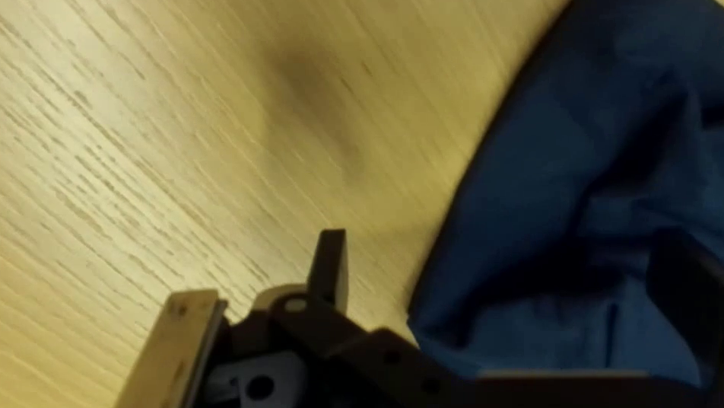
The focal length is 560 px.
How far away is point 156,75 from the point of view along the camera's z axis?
17.4cm

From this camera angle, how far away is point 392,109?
0.191 metres

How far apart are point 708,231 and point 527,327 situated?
0.248ft

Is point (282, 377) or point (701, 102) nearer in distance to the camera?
point (282, 377)

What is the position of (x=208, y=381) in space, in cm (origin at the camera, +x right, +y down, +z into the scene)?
(-2.7, 3.1, 10.1)

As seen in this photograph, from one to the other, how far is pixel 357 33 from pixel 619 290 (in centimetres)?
12.7

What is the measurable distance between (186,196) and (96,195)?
0.027m

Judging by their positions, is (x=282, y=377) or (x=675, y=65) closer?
(x=282, y=377)

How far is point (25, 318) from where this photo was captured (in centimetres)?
20.2

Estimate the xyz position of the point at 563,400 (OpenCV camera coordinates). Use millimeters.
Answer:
(32, 32, 88)

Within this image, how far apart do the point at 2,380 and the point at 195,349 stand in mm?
151

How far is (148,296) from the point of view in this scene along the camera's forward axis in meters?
0.207

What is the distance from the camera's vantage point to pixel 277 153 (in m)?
0.191

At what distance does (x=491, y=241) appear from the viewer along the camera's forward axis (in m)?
0.207

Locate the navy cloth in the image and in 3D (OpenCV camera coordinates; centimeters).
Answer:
(524, 198), at (6.0, -0.2, 20.2)

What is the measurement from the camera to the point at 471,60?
0.188 meters

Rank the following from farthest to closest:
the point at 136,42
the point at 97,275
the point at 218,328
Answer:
the point at 97,275, the point at 136,42, the point at 218,328

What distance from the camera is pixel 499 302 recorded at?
207mm
